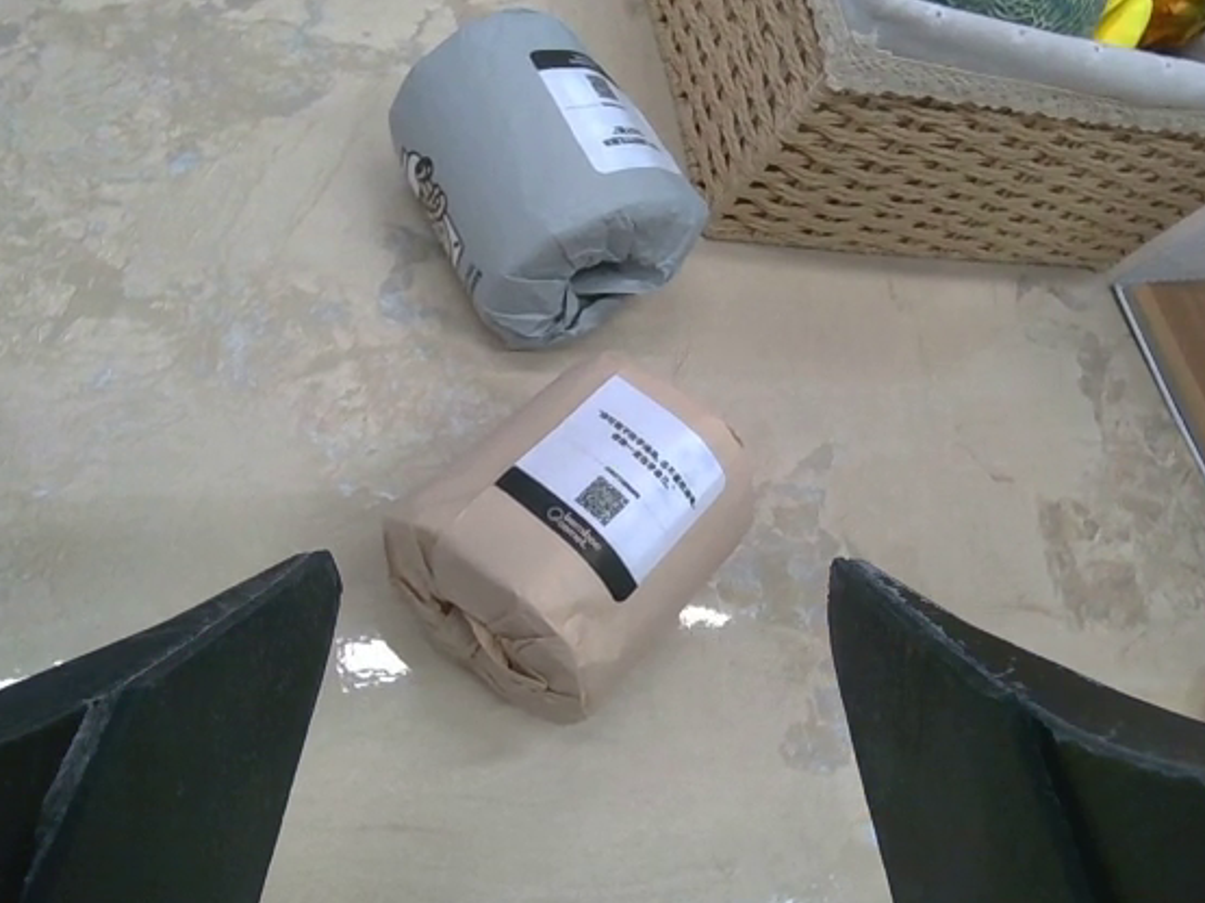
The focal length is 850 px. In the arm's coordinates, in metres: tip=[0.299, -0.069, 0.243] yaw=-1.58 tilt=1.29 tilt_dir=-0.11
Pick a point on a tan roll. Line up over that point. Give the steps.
Tan roll: at (569, 535)
Spot straight below the gripper: (412, 721)
Offset right in the image ≈ 0.035 m
Offset up in the image ≈ 0.049 m
Image right, in the arm's axes = (cos(yaw), sin(yaw)) = (cos(-1.58), sin(-1.58)) = (-0.009, -1.000)
Image up, in the arm's axes = (-sin(yaw), cos(yaw)) = (1.000, -0.009)
Move = offset right * image right + offset up * image up = 0.035 * (-0.009, -1.000) + 0.049 * (1.000, -0.009) = (0.049, -0.035) m
Goal = tip + move = (0.299, -0.069) + (0.049, -0.035) = (0.348, -0.104) m
Length of the move = sqrt(0.049^2 + (-0.035)^2) = 0.060 m
Already lined up (within 0.02 m)? 0.060 >= 0.02, so no
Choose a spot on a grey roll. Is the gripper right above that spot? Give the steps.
Grey roll: at (548, 174)
Spot straight below the gripper: (412, 721)
Offset right in the image ≈ 0.023 m
Offset up in the image ≈ 0.207 m
Image right, in the arm's axes = (cos(yaw), sin(yaw)) = (cos(-1.58), sin(-1.58)) = (-0.009, -1.000)
Image up, in the arm's axes = (-sin(yaw), cos(yaw)) = (1.000, -0.009)
Move = offset right * image right + offset up * image up = 0.023 * (-0.009, -1.000) + 0.207 * (1.000, -0.009) = (0.207, -0.025) m
Goal = tip + move = (0.299, -0.069) + (0.207, -0.025) = (0.506, -0.094) m
Length of the move = sqrt(0.207^2 + (-0.025)^2) = 0.209 m
Lined up (within 0.02 m)? 0.209 >= 0.02, so no
